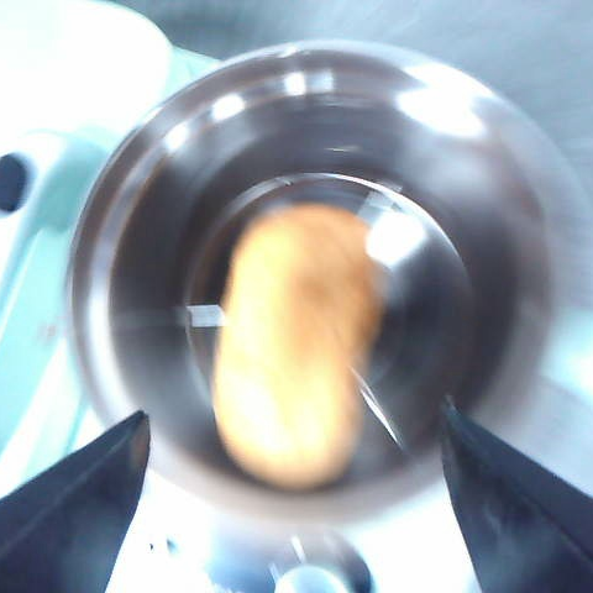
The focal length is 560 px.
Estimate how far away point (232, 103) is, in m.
0.180
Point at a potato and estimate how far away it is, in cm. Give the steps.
Pixel: (302, 305)
Edge pixels: (220, 331), (366, 357)
Apparent span = sqrt((366 - 220)^2 + (357 - 331)^2) = 148 px
Physical span: about 4.9 cm
Depth = focal length * physical span / apparent span = 560 * 4.9 / 148 = 18.5 cm
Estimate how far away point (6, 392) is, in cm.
21.9
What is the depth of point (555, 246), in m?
0.162
